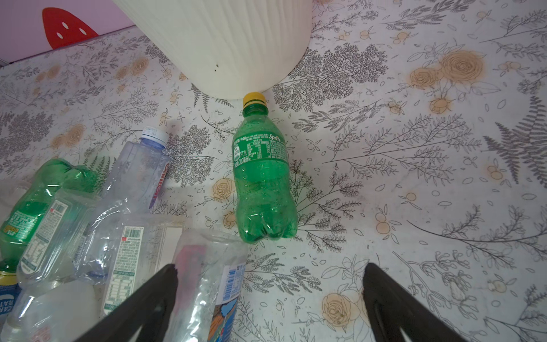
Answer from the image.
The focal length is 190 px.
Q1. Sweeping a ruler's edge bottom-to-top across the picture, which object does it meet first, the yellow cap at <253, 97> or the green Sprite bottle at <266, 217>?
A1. the green Sprite bottle

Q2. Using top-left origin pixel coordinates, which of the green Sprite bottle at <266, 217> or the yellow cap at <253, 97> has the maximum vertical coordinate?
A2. the green Sprite bottle

